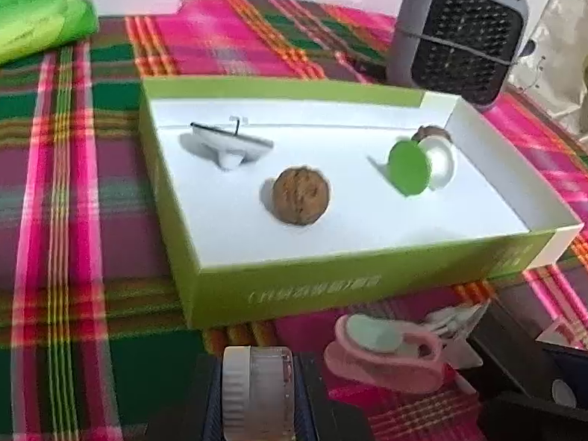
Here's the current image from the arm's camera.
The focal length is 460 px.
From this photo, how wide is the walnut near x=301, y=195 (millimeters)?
29
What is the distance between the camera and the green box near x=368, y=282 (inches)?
7.4
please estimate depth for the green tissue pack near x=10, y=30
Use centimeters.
28.7
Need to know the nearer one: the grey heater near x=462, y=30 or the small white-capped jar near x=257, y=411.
small white-capped jar
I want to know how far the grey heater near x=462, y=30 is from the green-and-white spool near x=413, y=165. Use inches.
6.7
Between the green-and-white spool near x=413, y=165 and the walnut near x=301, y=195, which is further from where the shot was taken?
green-and-white spool
